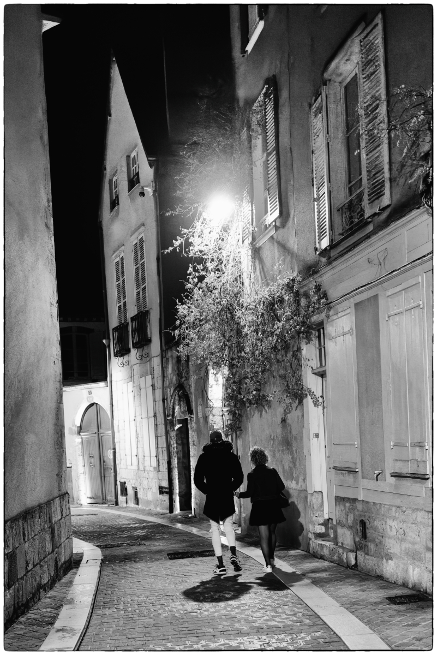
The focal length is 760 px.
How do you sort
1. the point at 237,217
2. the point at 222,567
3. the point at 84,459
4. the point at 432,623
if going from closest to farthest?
the point at 432,623
the point at 222,567
the point at 237,217
the point at 84,459

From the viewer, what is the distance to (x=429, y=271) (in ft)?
19.9

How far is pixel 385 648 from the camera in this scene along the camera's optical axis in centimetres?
487

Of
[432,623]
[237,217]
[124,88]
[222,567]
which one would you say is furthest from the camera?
[124,88]

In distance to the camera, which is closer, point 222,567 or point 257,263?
point 222,567

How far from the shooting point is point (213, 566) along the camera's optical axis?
8500mm

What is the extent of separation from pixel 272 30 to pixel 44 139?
359 centimetres

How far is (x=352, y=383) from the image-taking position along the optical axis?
25.5 feet

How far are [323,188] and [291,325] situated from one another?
1702mm

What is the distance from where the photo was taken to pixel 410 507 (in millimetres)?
6395

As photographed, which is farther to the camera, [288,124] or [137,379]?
[137,379]

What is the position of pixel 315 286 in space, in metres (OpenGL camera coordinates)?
(1.11, 0.47, -8.72)

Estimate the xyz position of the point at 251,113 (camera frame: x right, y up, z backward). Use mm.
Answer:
(483, 3106, -11047)

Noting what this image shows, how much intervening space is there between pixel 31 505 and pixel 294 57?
19.8ft

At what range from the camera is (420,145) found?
615cm

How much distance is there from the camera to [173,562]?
9.06 metres

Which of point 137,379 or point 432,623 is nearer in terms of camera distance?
point 432,623

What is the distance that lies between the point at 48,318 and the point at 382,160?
13.3 feet

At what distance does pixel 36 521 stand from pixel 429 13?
18.3 ft

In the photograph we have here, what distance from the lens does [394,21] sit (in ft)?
21.8

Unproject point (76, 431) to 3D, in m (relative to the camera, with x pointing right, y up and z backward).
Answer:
(-4.32, -3.16, -23.19)

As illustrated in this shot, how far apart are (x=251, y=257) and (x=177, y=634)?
6942mm

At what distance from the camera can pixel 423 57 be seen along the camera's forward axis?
20.2 ft
